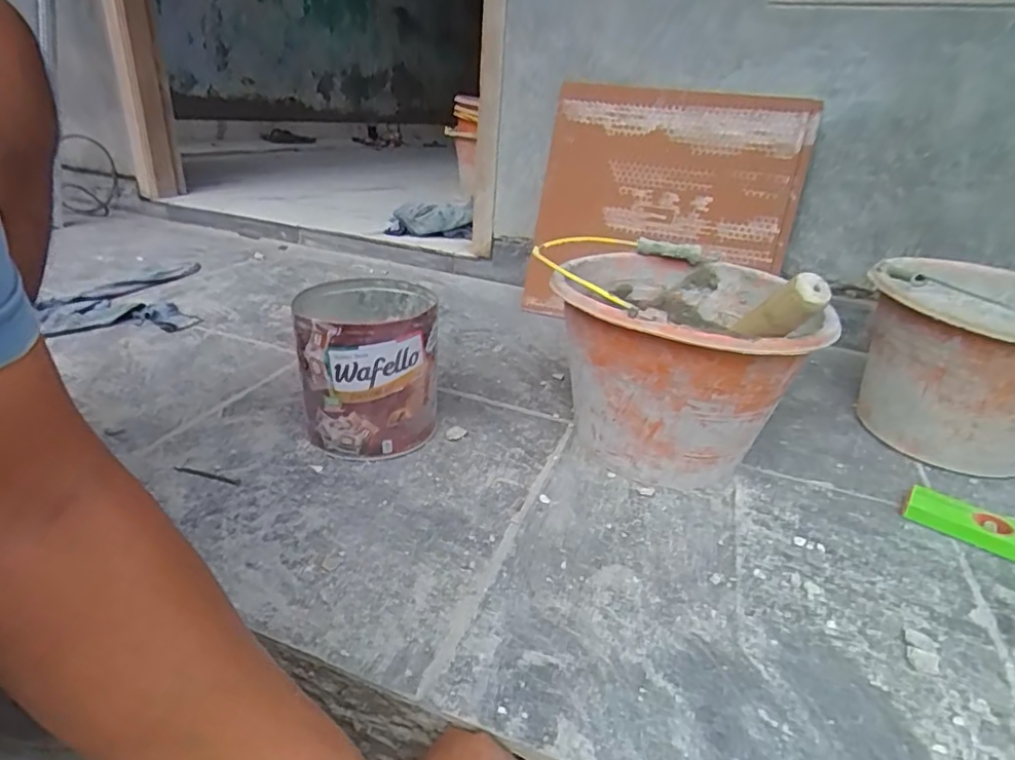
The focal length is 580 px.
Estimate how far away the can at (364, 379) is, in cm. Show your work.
Endpoints: (364, 277), (364, 459)
Real size: about 20.6 cm
Size in pixels = 459 - 277 = 182 px
Depth = focal length * real size / size in pixels = 580 * 20.6 / 182 = 65.6 cm
